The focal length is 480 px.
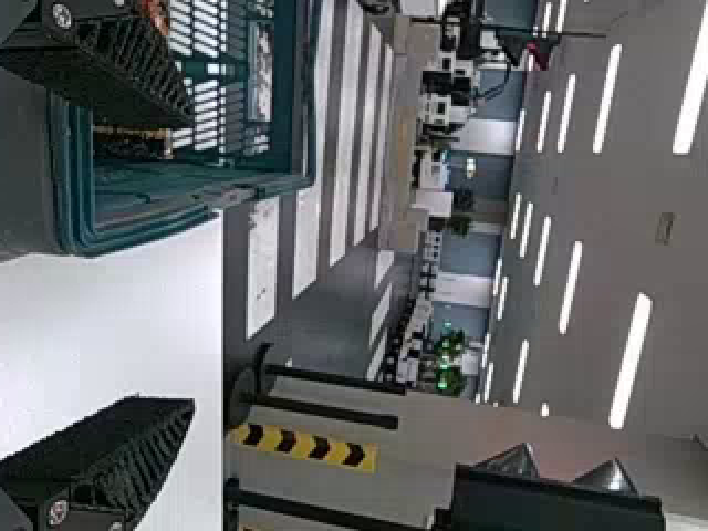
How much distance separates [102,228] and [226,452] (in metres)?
2.64

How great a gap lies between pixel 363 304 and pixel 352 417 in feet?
12.67

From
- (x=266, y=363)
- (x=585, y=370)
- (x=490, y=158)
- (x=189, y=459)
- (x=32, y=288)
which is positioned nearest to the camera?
(x=32, y=288)

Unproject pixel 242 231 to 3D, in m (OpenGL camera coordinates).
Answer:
(-0.561, 0.174, -2.446)

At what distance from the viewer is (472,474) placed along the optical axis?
172.4 centimetres

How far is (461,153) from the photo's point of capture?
1309.8 centimetres

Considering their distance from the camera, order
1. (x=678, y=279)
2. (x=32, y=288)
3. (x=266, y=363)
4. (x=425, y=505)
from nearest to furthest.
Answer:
(x=32, y=288), (x=425, y=505), (x=266, y=363), (x=678, y=279)

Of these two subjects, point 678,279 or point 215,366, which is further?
point 678,279

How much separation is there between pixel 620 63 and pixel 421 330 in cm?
695.2

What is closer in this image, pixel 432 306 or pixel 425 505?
pixel 425 505

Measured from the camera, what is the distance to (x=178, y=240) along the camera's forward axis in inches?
21.38

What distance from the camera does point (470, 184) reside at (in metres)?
13.06

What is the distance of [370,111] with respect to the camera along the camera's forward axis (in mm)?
5065

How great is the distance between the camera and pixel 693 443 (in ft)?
9.20

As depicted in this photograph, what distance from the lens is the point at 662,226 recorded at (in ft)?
12.25

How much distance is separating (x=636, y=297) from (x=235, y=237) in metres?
3.50

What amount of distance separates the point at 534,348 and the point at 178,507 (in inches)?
315.93

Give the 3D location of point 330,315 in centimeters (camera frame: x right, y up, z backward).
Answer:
(-21.4, -46.9, -454.9)

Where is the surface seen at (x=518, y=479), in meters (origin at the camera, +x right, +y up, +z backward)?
(0.592, -0.768, -1.696)

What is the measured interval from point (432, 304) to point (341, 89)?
33.346 ft

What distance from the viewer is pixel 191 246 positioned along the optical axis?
0.57m

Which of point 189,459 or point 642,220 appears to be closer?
point 189,459

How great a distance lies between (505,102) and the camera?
12719 mm
